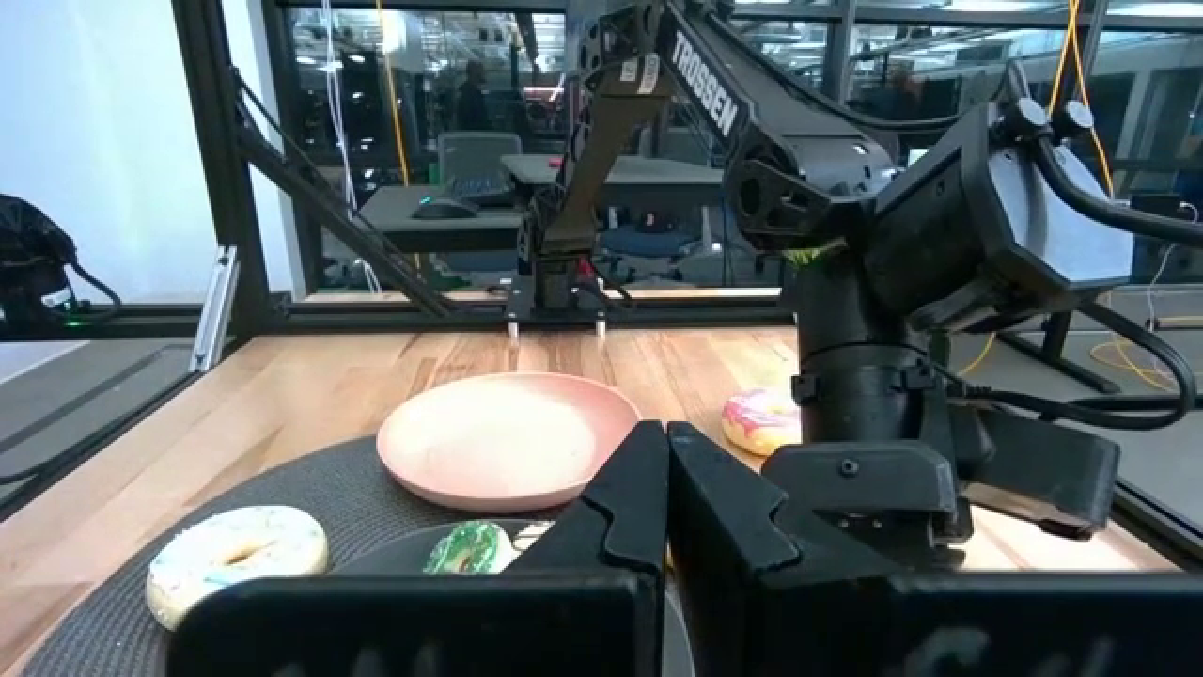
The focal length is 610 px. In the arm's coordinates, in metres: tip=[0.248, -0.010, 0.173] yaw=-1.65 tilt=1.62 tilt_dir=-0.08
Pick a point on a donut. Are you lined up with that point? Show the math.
Donut: pixel (260, 542)
Going straight down, the gripper lands: below the picture
Error right in the picture ≈ -0.202 m
Error up in the picture ≈ 0.184 m
Picture right, in the arm's axes = (cos(yaw), sin(yaw)) = (cos(-1.65), sin(-1.65)) = (-0.079, -0.997)
Picture up, in the arm's axes = (-sin(yaw), cos(yaw)) = (0.997, -0.079)
Move = error right * picture right + error up * picture up = -0.202 * (-0.079, -0.997) + 0.184 * (0.997, -0.079) = (0.199, 0.187) m
Target = tip + move = (0.248, -0.010) + (0.199, 0.187) = (0.447, 0.177) m
Distance to move = sqrt(0.199^2 + 0.187^2) = 0.273 m
Lined up (within 0.02 m)? 0.273 >= 0.02, so no
